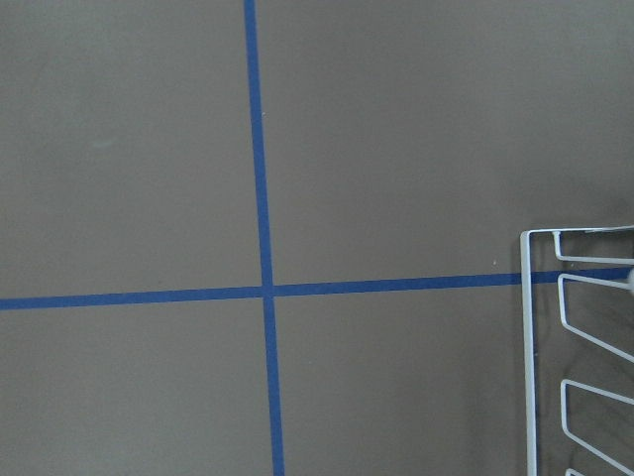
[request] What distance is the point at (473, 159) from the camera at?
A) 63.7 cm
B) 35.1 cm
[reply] B) 35.1 cm
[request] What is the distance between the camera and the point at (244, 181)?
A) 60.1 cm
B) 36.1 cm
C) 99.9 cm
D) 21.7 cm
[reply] B) 36.1 cm
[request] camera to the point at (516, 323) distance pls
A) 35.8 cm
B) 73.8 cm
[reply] A) 35.8 cm
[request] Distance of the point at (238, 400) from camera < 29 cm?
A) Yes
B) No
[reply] B) No
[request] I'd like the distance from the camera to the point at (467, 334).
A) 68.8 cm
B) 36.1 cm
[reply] B) 36.1 cm
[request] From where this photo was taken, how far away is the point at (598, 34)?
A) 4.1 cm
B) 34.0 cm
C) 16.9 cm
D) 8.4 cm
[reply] B) 34.0 cm
